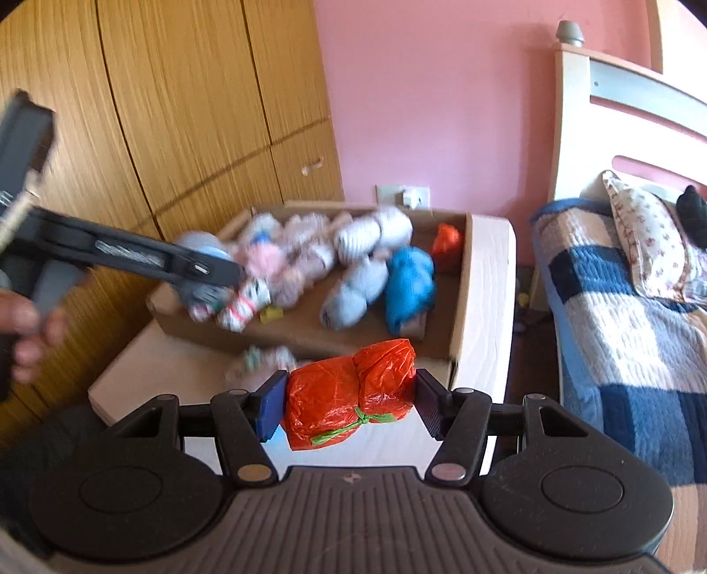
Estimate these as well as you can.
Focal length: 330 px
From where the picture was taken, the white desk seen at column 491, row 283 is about 345 millimetres away.
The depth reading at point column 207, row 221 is 548 millimetres.
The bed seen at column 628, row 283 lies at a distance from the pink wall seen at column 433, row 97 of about 678 millimetres.
